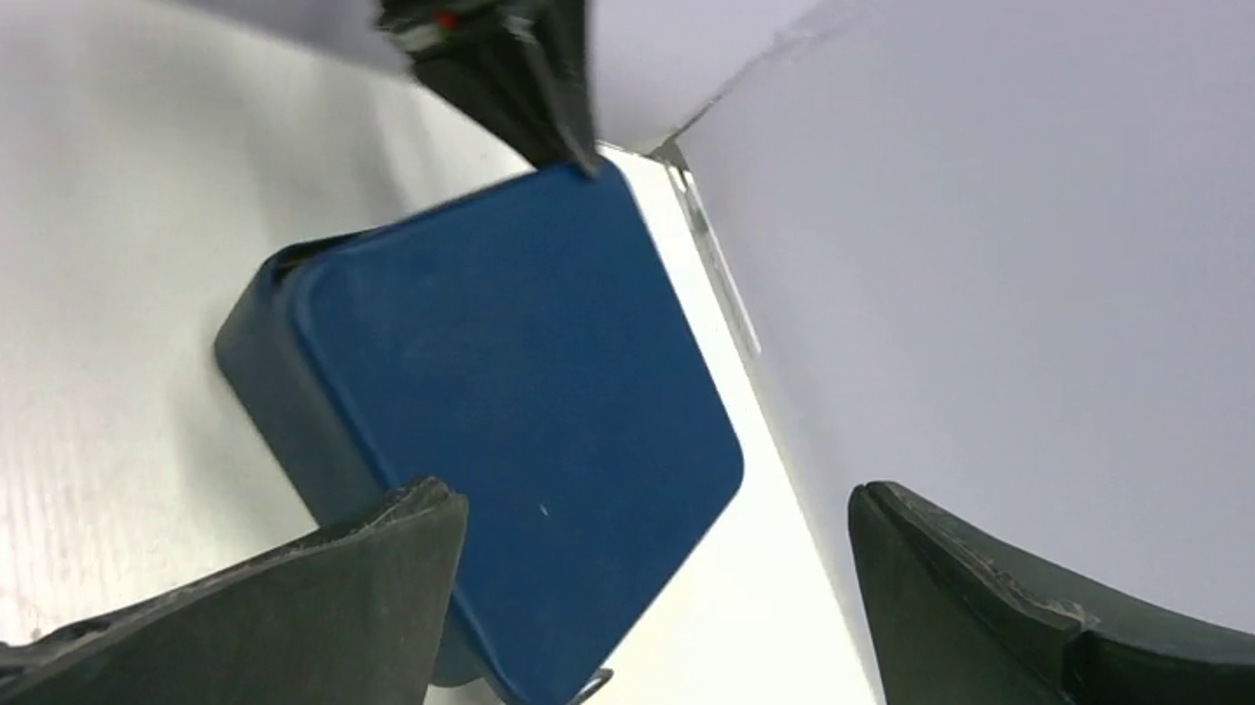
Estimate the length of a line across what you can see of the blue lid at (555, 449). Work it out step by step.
True size ≈ 18.1 cm
Edges: (435, 209), (638, 615)
Size in the image = √((638 − 435)² + (615 − 209)²) = 454 px
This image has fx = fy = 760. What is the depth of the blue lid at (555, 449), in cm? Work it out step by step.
Depth = focal length × true size / size in the image = 760 × 18.1 / 454 = 30.3 cm
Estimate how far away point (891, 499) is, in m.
0.131
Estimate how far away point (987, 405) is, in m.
0.497
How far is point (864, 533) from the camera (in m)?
0.145
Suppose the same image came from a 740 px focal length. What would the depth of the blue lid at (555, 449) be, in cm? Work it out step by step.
Depth = focal length × true size / size in the image = 740 × 18.1 / 454 = 29.5 cm
